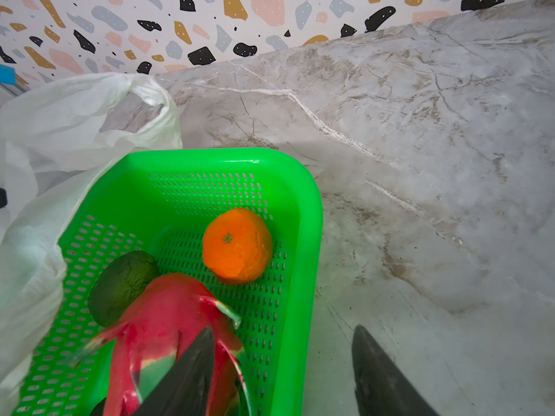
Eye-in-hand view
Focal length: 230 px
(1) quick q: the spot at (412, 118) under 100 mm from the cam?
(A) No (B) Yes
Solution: A
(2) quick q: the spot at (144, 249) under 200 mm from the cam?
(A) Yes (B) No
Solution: B
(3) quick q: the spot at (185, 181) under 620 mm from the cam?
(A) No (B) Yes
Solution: B
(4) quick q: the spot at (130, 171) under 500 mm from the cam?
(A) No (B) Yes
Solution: B
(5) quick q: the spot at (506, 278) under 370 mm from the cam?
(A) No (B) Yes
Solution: B
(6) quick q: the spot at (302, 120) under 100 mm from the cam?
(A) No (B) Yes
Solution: A
